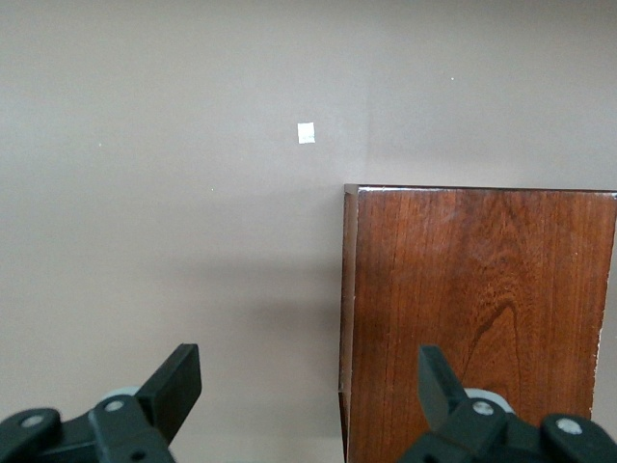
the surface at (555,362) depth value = 15.1 in
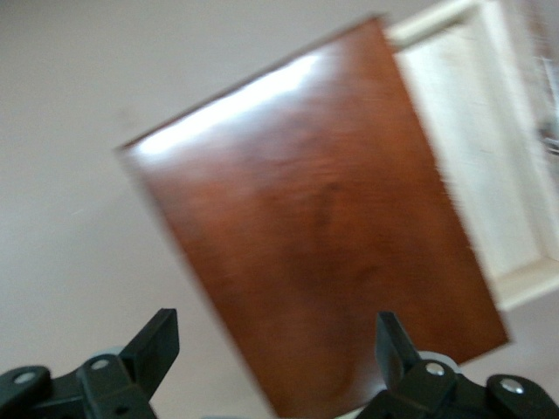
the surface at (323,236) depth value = 12.4 in
